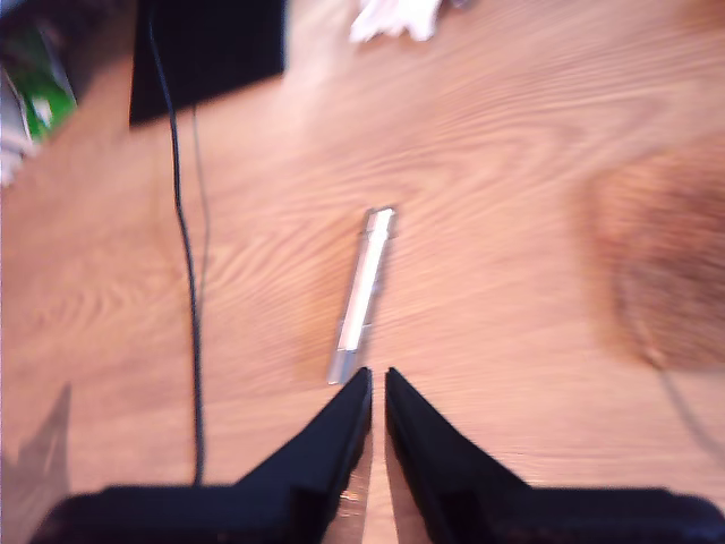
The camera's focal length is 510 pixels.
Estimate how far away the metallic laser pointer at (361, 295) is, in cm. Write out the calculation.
True size ~ 11.0 cm
Endpoints: (341, 381), (382, 208)
Apparent size = sqrt((382 - 341)**2 + (381 - 208)**2) = 178 px
Depth = focal length * true size / apparent size = 510 * 11.0 / 178 = 31.5 cm
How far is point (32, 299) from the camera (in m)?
0.53
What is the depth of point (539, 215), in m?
0.28
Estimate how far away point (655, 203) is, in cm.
24.8
